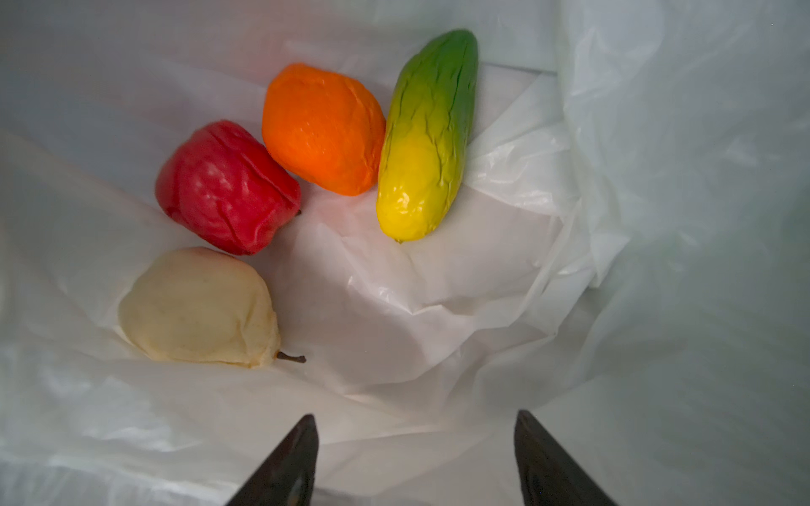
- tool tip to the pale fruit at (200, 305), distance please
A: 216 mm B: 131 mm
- B
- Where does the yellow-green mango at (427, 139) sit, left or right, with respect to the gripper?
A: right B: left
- A
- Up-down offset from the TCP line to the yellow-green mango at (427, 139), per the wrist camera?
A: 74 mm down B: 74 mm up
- B
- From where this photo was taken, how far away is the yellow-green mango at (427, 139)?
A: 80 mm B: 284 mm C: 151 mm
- C
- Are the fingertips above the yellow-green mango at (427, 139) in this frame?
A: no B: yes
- A
